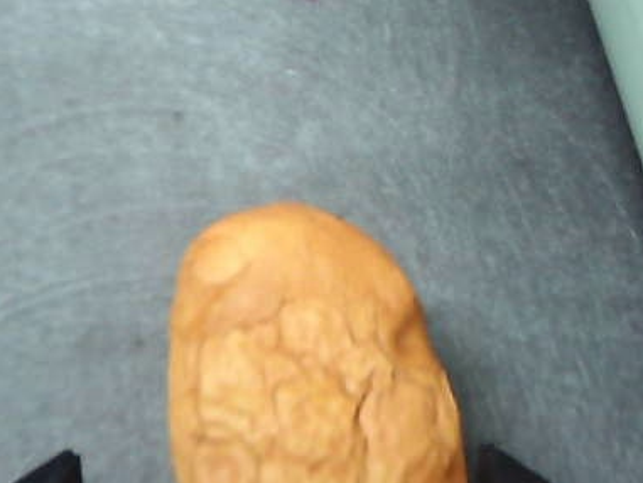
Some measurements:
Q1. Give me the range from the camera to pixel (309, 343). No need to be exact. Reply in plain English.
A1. The estimated depth of pixel (309, 343) from the camera is 128 mm.

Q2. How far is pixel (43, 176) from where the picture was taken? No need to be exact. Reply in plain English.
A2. The photo places pixel (43, 176) at a depth of 187 mm.

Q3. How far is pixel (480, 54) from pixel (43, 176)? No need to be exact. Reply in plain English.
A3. The vector from pixel (480, 54) to pixel (43, 176) has a length of 121 mm.

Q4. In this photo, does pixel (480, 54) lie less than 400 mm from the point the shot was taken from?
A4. Yes

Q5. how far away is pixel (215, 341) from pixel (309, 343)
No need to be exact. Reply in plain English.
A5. The actual distance between pixel (309, 343) and pixel (215, 341) is close to 16 mm.

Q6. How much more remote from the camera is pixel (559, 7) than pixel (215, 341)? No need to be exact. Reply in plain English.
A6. The camera's distance to pixel (559, 7) is greater than its distance to pixel (215, 341) by 97 mm.

